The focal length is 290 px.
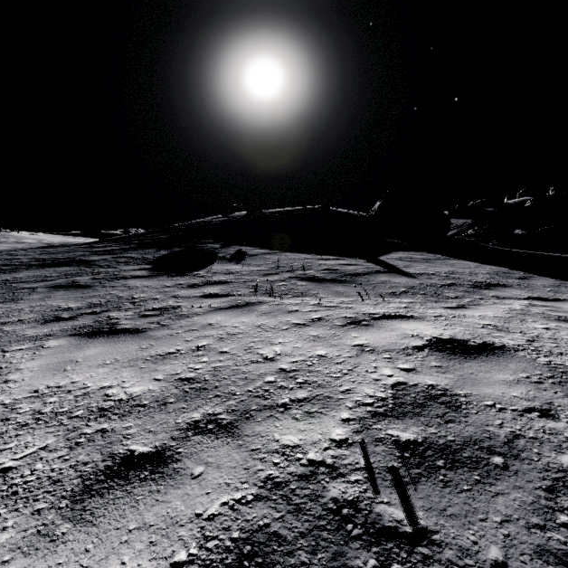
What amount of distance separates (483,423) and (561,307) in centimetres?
418

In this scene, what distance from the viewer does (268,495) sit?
1.14m

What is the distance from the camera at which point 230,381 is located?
6.81ft

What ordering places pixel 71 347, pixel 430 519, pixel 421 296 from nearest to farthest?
1. pixel 430 519
2. pixel 71 347
3. pixel 421 296

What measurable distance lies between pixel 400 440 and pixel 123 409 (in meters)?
1.66

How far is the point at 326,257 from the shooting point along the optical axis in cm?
929

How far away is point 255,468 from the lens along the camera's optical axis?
128 cm

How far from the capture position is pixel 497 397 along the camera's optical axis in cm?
165

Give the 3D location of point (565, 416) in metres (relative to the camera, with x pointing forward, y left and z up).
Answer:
(1.48, -1.46, -0.69)

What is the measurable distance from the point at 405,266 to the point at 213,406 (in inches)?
288

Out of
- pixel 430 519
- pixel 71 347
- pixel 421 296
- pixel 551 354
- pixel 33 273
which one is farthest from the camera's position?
pixel 33 273

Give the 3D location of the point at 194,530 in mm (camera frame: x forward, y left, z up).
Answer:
(1030, 321, -882)

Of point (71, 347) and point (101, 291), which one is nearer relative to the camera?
point (71, 347)

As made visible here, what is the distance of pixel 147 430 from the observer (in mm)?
1614

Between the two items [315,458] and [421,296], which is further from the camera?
[421,296]

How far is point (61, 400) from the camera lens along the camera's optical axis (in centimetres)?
206

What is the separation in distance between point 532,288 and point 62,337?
801 cm

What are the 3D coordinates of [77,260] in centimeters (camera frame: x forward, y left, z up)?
(1049, 744, 85)

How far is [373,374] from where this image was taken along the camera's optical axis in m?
1.96

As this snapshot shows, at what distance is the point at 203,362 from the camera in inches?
96.6

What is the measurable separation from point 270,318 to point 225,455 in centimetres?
221

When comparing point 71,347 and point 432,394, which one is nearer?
point 432,394

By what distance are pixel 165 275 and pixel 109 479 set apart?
657cm
